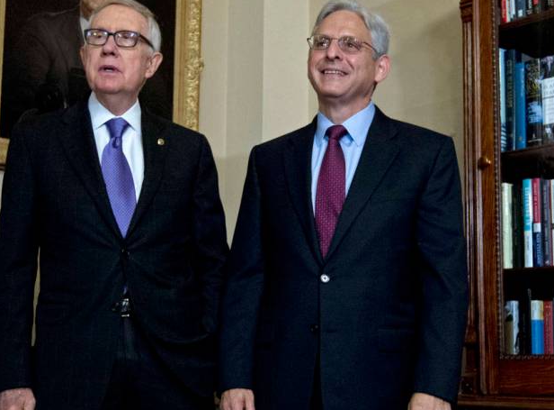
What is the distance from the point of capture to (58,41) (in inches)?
129

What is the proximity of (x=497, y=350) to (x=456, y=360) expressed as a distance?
700 millimetres

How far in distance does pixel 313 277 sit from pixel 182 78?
188 cm

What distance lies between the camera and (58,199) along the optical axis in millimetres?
2000

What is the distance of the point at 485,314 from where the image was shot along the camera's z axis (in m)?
2.55

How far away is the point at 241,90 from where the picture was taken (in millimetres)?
3778

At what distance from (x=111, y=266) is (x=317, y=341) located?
1.50 feet

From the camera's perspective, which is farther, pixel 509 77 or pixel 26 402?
pixel 509 77

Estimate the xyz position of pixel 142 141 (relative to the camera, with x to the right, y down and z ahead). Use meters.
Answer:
(-0.31, -0.15, 2.13)

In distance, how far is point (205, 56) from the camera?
3.78 m

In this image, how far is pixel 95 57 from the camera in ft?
6.84

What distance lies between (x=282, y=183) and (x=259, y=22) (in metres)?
1.79

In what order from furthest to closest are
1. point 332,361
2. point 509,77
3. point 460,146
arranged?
point 460,146 → point 509,77 → point 332,361

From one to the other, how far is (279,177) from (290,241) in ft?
0.57

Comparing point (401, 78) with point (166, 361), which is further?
point (401, 78)

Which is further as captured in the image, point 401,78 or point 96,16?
point 401,78

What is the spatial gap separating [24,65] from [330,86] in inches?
58.4

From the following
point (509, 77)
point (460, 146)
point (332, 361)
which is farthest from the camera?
point (460, 146)

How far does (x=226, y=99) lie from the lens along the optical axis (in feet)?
12.6

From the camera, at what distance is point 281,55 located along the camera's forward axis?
3751mm

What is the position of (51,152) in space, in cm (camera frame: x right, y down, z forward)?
(-50, -12, 205)

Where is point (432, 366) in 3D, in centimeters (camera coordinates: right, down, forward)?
(30, 32, 184)

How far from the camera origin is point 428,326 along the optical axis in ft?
6.18
